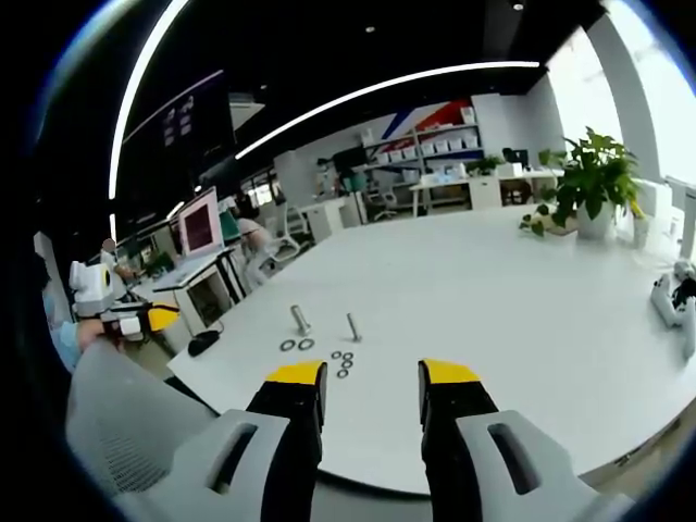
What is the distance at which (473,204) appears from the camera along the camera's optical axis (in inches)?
108.12

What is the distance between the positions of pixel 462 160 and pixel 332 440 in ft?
18.554

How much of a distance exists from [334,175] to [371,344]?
17.457ft

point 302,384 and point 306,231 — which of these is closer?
point 302,384

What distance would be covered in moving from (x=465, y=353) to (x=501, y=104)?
604.4cm

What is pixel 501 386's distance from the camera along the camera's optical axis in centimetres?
23.2

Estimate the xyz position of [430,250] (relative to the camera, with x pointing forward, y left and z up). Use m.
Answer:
(0.733, -0.217, 0.029)

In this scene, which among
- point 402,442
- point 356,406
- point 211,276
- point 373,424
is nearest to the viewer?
point 402,442

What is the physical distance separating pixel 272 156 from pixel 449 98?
5329mm

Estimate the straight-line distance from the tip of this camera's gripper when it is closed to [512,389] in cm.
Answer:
23.5

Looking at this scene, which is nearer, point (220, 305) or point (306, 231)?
point (220, 305)

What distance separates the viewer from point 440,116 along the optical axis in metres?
4.671

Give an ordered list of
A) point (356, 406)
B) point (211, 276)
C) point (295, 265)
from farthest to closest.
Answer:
1. point (211, 276)
2. point (295, 265)
3. point (356, 406)

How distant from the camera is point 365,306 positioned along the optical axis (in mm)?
522

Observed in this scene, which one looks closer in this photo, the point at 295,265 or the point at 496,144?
the point at 295,265

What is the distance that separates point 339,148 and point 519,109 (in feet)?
15.909

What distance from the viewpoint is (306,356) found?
1.306 feet

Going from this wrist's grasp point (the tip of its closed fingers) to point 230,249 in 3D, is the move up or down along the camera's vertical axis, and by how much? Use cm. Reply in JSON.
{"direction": "up", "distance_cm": 9.2}

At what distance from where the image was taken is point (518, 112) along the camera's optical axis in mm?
3689

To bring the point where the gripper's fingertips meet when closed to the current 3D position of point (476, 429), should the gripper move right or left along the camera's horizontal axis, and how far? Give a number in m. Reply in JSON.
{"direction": "right", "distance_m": 0.023}

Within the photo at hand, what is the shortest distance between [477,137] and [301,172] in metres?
4.817

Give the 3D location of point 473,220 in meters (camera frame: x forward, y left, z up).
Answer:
(0.931, -0.487, 0.175)

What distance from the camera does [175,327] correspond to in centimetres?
150.7

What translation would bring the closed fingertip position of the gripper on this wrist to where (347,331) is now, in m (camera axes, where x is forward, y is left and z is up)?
(0.319, 0.044, -0.088)

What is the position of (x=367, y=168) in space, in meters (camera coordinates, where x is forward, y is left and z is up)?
(5.609, -0.088, 2.354)

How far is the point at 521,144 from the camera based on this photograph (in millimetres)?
3945

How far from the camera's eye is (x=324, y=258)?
935mm
